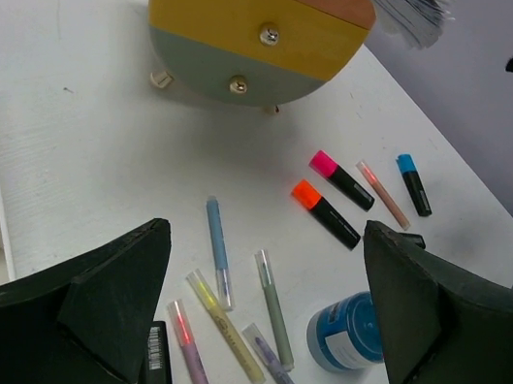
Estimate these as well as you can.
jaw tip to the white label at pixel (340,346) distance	24.2 cm
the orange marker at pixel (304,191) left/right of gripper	right
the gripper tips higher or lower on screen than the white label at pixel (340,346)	higher
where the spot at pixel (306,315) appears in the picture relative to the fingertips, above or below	below
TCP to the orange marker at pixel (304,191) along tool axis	21.1 cm
